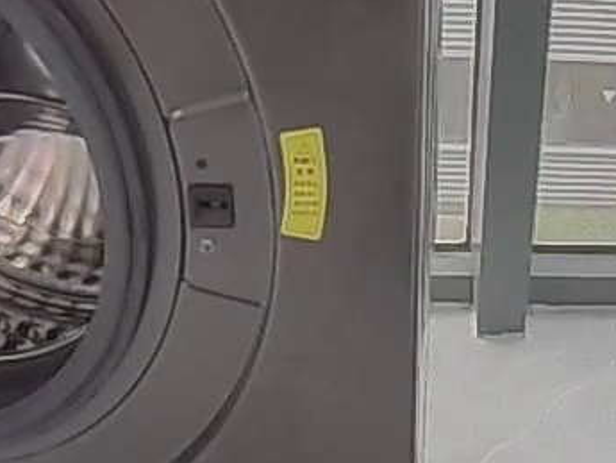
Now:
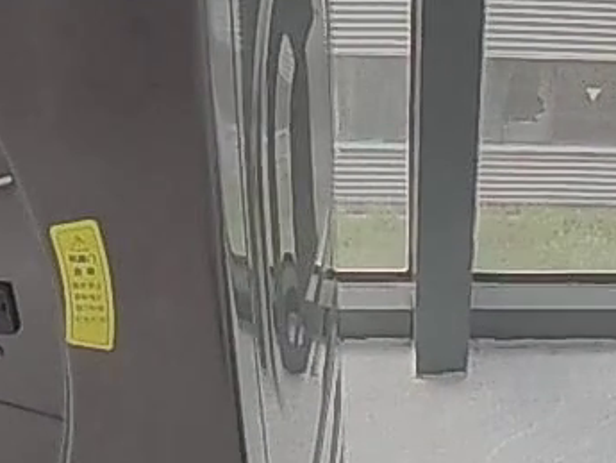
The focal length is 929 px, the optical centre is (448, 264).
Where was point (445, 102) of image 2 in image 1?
[513, 86]
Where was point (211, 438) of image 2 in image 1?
[391, 320]
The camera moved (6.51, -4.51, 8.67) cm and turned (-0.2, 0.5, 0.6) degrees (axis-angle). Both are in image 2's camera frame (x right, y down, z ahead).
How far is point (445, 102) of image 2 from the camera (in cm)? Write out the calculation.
In image 1: (513, 86)
Lens distortion: small
Corrected for the turn = (513, 86) rotated by (0.2, -0.5, -0.6) degrees = (503, 82)
Parallax in x = 503 - 445 = 58 px
Pixels from centre = 503 - 448 = 55 px
Depth = (focal length * move right - pixels from centre * move ahead) / parallax = (929 * 6.51 - 55 * 8.67) / 58 = (6047.79 - 476.85) / 58 = 5570.94 / 58 = 96.1 cm
